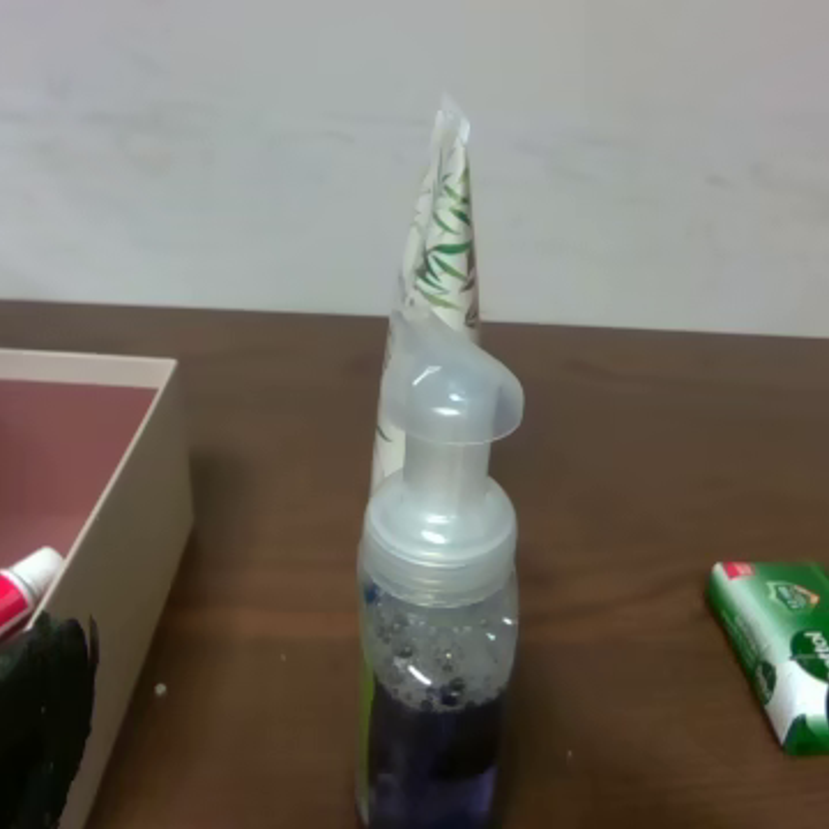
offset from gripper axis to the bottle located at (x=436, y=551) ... 0.01 m to the left and 0.04 m down
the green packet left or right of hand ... right
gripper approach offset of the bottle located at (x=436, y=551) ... 0.08 m
